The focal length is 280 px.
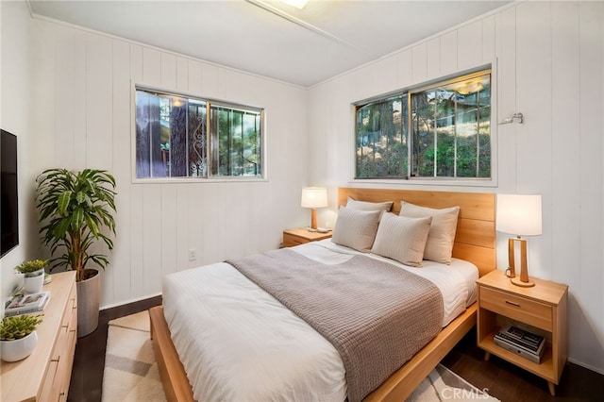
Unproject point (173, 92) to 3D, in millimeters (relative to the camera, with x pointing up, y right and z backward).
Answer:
(1217, -1438, -3088)

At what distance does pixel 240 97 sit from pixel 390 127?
75.4 inches

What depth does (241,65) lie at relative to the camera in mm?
3385

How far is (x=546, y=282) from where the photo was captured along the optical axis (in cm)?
202

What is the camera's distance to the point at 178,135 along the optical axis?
328cm

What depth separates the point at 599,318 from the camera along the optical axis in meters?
1.87

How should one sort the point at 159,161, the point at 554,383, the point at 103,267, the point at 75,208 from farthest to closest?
the point at 159,161 > the point at 103,267 > the point at 75,208 > the point at 554,383

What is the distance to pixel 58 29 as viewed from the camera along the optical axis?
2436 millimetres

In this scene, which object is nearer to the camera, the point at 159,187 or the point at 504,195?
the point at 504,195

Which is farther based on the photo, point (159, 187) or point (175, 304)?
point (159, 187)

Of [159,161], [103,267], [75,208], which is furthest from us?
[159,161]

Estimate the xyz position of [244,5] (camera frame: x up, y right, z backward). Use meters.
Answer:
(1.57, -0.46, -2.21)

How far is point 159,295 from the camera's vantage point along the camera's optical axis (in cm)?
306

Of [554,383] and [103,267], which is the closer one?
[554,383]

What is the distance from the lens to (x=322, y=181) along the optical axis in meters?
4.02

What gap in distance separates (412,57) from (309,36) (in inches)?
43.2

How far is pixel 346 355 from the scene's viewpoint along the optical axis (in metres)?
1.24

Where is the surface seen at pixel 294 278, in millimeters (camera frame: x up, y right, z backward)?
(-551, -50, -1958)

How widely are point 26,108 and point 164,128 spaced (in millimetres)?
1182

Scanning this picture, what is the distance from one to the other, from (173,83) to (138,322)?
2455 millimetres

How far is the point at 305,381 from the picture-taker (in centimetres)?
111

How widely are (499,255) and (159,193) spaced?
334 cm

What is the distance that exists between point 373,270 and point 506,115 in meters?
1.67
